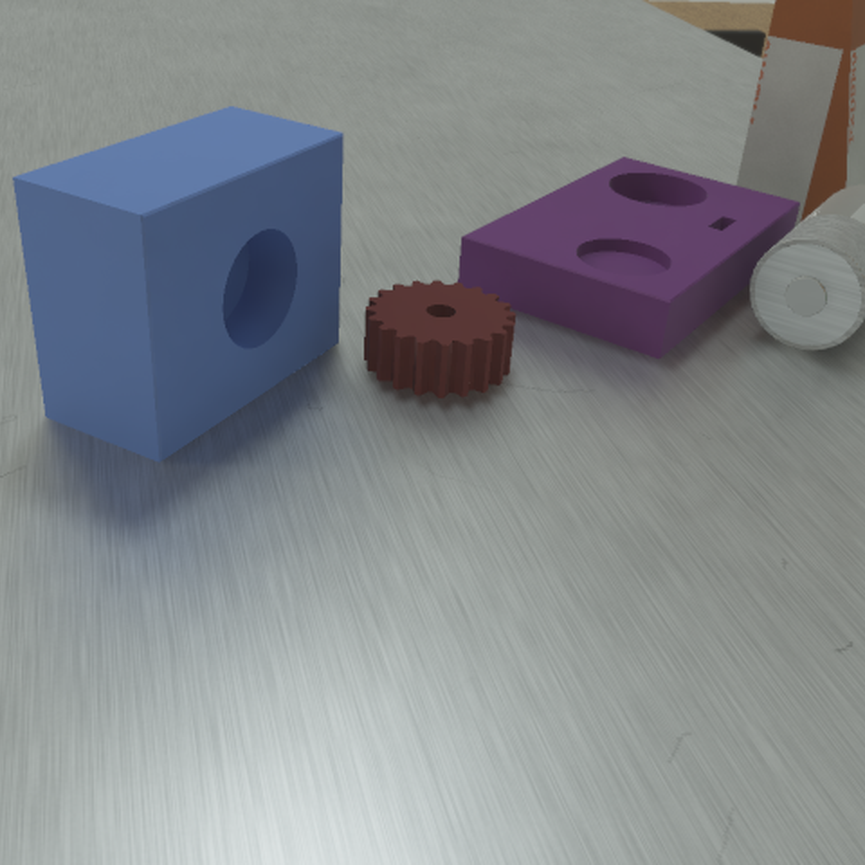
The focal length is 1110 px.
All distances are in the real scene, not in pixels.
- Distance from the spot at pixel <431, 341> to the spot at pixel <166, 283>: 2.8 inches
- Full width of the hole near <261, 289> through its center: 1.1 inches
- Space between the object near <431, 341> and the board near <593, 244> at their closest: 0.9 inches
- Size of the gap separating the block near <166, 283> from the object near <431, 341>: 0.3 inches
